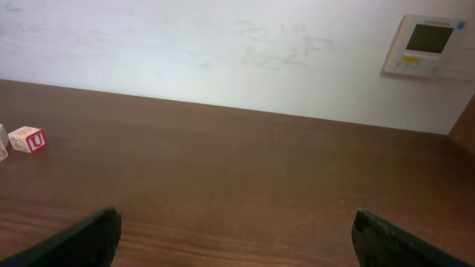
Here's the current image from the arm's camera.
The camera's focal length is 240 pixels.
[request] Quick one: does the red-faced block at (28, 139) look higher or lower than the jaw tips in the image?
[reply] higher
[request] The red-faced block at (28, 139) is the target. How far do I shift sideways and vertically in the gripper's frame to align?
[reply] 32.4 centimeters to the left and 9.2 centimeters down
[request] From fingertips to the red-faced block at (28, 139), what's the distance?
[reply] 42.4 centimeters
